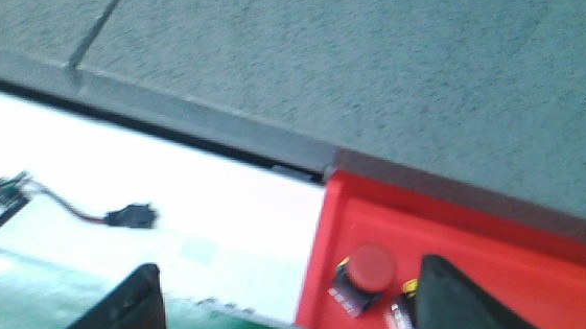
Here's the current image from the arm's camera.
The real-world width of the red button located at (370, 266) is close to 3.5 cm.
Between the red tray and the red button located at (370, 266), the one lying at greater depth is the red tray.
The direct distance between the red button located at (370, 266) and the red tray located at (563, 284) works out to 21.9 cm.
